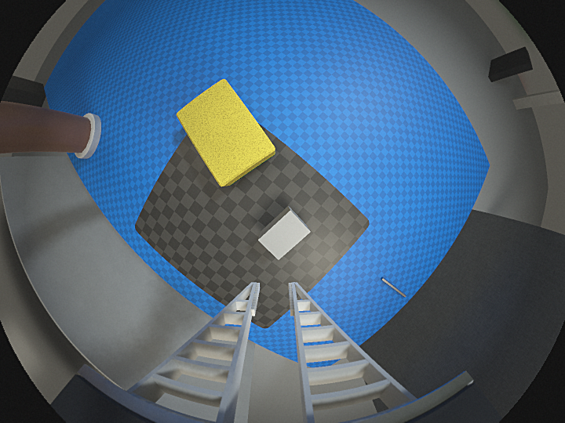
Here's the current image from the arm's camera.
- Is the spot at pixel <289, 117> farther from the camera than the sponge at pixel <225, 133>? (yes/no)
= yes
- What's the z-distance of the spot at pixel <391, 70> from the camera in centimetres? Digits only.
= 21.3
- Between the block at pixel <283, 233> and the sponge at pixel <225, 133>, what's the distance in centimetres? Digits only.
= 13.0
